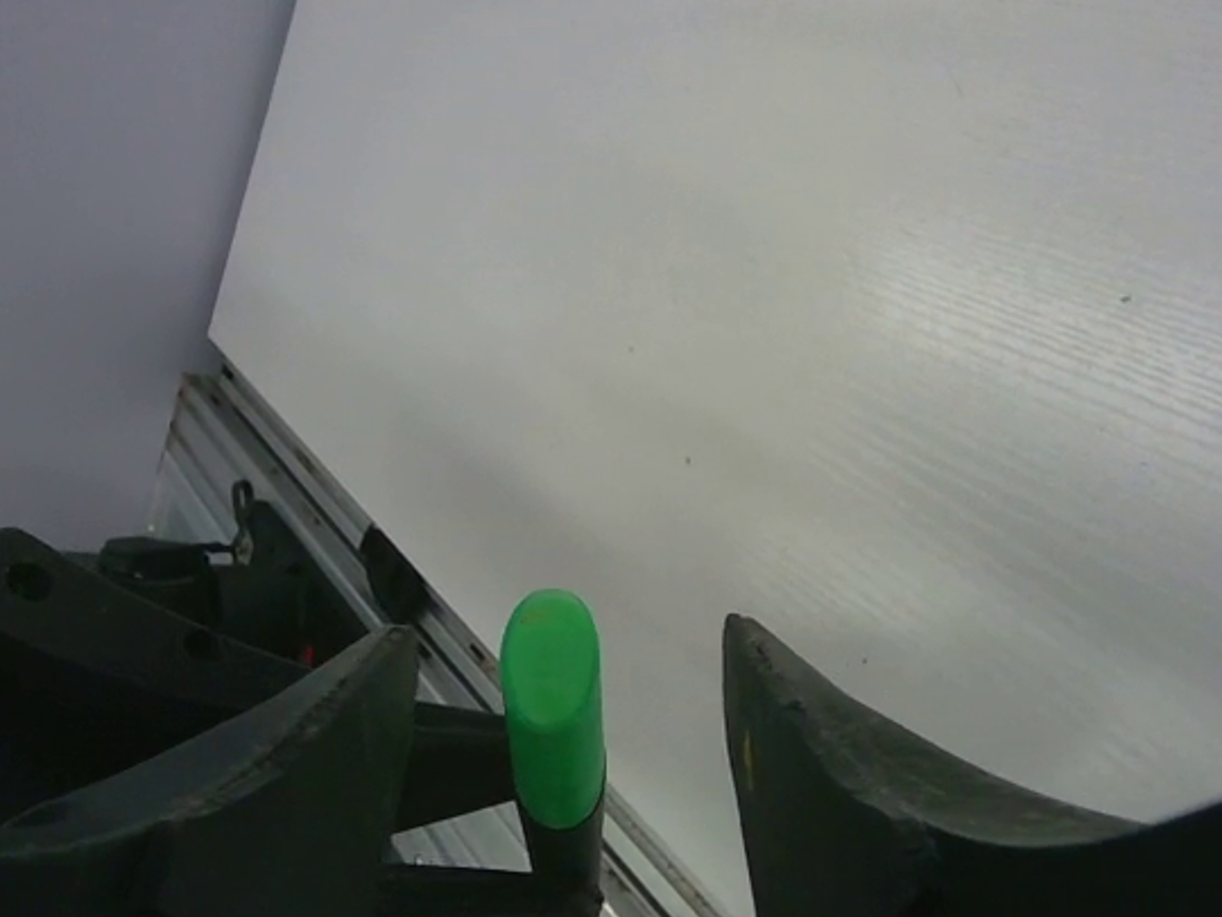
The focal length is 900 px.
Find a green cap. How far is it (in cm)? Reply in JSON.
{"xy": [553, 639], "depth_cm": 14.0}
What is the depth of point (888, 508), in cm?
28.9
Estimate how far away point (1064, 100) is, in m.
0.257
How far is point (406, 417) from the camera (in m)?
0.506
